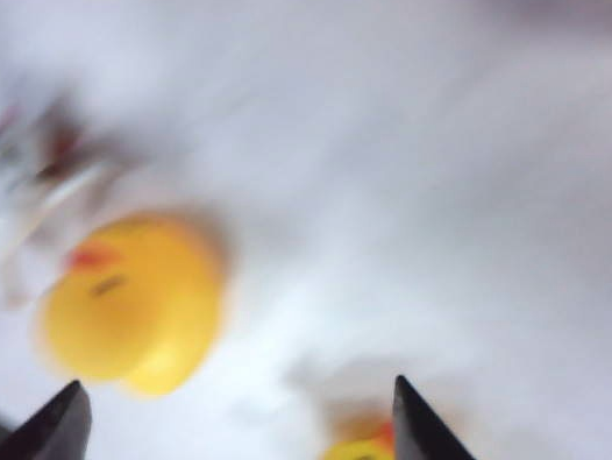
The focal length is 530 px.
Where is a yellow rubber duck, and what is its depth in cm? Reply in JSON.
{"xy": [130, 315], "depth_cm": 12.2}
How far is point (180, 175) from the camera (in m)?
0.149
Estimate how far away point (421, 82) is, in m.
0.130
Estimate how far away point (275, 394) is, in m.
0.178
